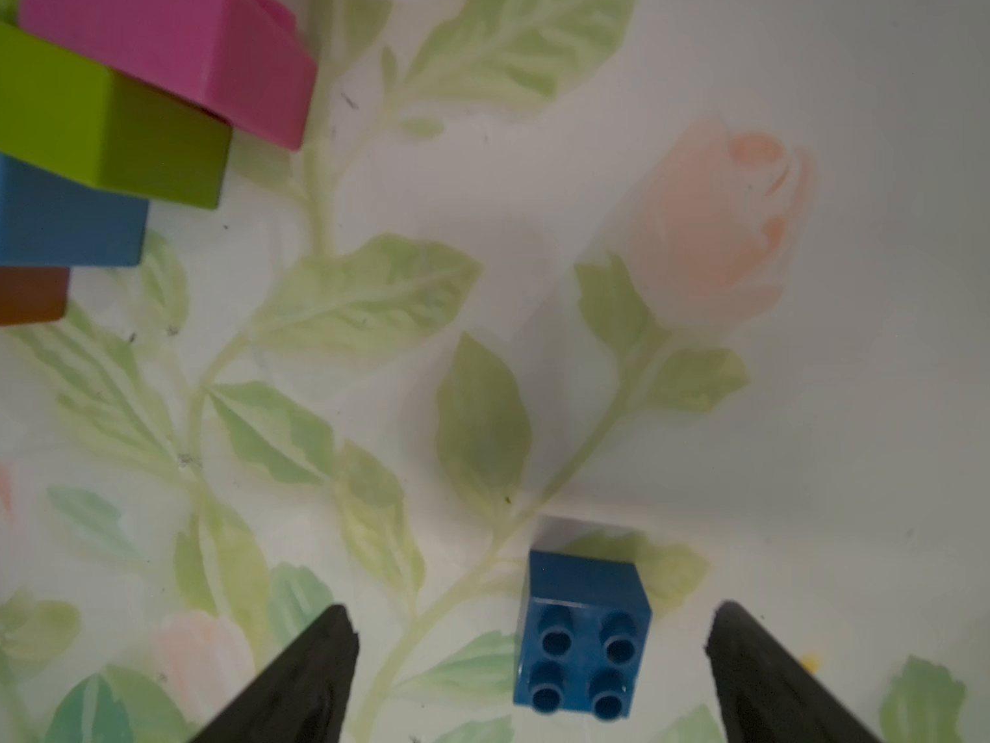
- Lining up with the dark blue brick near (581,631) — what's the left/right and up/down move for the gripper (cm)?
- 1.2 cm right and 1.9 cm down in the end effector's frame.
